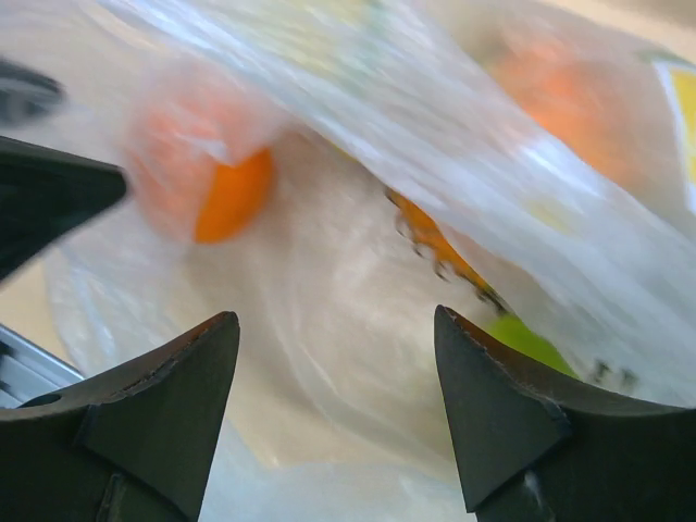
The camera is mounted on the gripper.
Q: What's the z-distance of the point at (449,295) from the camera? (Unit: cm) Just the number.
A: 24.8
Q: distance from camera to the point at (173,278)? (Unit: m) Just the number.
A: 0.287
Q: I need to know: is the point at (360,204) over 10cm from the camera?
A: Yep
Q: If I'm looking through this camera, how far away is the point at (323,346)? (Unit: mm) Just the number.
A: 268
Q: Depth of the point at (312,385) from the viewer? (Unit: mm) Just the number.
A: 272
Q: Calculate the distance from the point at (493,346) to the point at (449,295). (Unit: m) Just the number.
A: 0.145
